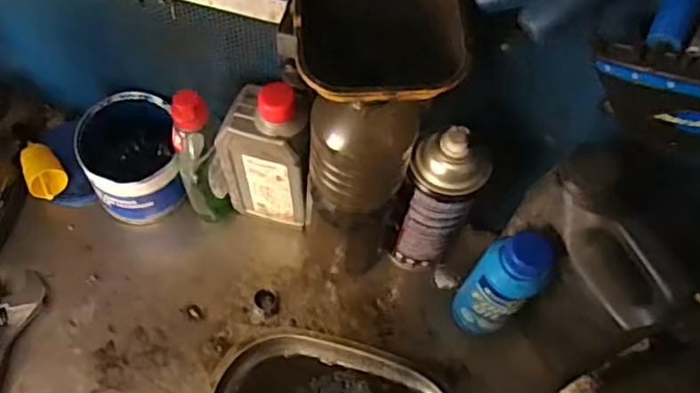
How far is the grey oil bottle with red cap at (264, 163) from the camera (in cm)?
57.5
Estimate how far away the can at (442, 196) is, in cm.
53.1
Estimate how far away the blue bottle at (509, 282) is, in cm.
51.0
